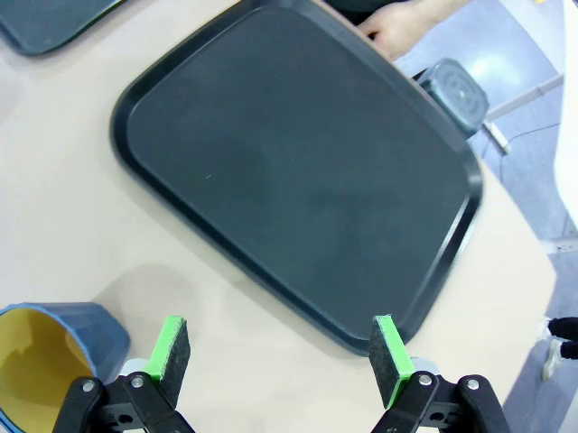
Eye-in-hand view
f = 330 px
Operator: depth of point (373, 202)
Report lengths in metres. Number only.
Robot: 0.300
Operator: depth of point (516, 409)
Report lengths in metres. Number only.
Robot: 1.376
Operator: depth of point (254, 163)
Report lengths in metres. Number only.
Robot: 0.273
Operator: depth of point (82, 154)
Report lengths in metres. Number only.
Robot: 0.237
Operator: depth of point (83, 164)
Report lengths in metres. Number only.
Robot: 0.237
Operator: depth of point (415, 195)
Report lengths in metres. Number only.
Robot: 0.314
